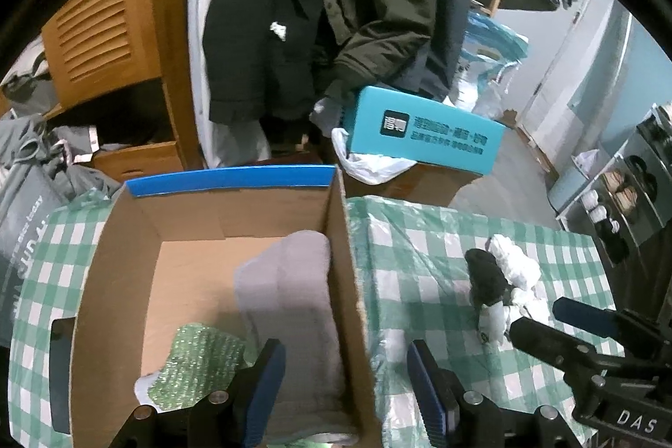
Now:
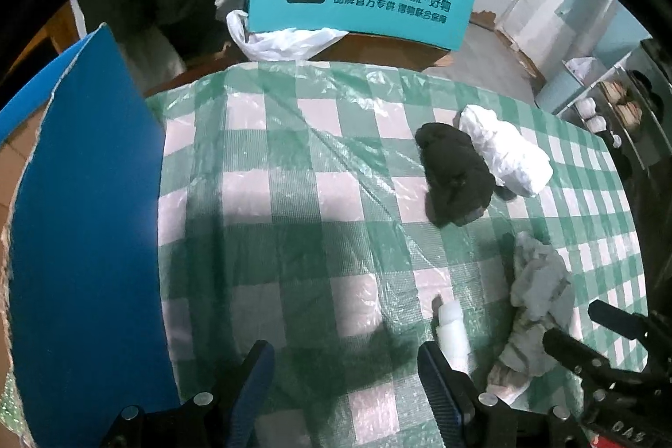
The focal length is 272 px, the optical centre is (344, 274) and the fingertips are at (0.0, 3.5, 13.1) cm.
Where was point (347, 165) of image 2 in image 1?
[432, 272]
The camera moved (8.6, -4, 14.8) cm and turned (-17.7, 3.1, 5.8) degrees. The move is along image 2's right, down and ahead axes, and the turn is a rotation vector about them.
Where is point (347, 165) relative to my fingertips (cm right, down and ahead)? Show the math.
In image 1: (432, 272)
Lens distortion: too large to triangulate
Depth ~ 17.4 cm
Right of the camera ~ 0.2 cm
Down from the camera ~ -7.4 cm
Offset = (right, down, depth) - fingertips = (0.2, -7.4, 17.4) - (0.0, 3.5, 13.1) = (0.2, -10.9, 4.3) cm
If I closed now, would that point be between the fingertips? no
